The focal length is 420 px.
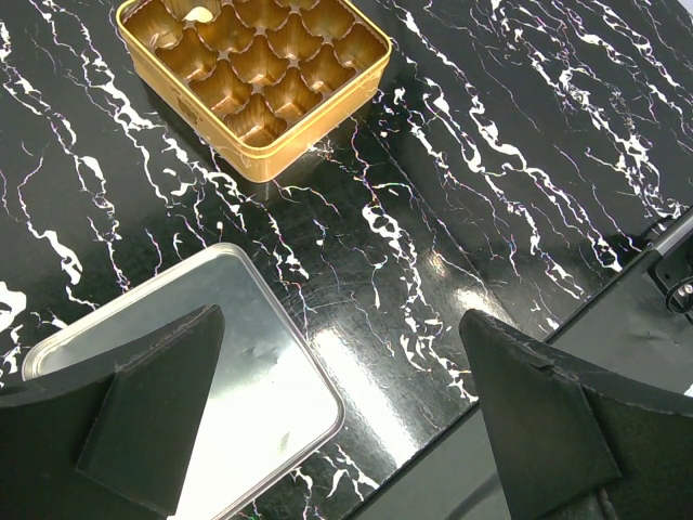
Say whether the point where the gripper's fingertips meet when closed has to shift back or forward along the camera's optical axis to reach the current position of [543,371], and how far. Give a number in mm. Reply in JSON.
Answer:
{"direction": "back", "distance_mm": 57}

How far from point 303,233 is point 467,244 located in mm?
160

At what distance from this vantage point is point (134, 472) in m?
0.088

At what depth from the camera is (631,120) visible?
0.501 m

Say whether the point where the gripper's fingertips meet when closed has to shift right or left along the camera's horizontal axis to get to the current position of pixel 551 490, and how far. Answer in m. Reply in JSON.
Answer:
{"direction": "right", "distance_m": 0.045}

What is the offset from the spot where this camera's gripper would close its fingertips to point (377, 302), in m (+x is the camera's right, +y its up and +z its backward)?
(0.028, -0.016, -0.231)

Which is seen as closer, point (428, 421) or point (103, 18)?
point (428, 421)

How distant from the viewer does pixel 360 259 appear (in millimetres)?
389

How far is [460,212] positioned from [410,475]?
0.245 meters

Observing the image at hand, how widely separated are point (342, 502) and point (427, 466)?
0.074 metres

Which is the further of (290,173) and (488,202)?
(488,202)

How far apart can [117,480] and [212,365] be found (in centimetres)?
5.9

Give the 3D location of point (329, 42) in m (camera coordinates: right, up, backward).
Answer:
(-0.017, 0.201, -0.381)

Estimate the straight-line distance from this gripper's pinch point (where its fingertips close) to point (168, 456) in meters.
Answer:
0.068

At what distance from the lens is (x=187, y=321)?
0.123 m

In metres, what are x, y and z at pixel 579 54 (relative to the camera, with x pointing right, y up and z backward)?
(0.286, 0.258, -0.516)

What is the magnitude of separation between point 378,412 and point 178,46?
362 millimetres

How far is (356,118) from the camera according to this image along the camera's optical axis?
0.430 meters

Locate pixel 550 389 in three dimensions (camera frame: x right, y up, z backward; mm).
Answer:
(43, -27, -89)

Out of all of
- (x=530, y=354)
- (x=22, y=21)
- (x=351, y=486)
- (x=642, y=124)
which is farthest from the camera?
(x=642, y=124)

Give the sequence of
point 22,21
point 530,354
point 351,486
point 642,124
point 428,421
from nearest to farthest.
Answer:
point 530,354, point 351,486, point 428,421, point 22,21, point 642,124

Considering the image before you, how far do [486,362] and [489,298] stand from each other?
0.289 meters

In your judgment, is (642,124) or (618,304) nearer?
(618,304)

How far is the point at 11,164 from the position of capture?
355mm

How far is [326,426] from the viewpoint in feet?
1.125

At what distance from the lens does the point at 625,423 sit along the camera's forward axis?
2.60 inches

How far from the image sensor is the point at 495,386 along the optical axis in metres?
0.121
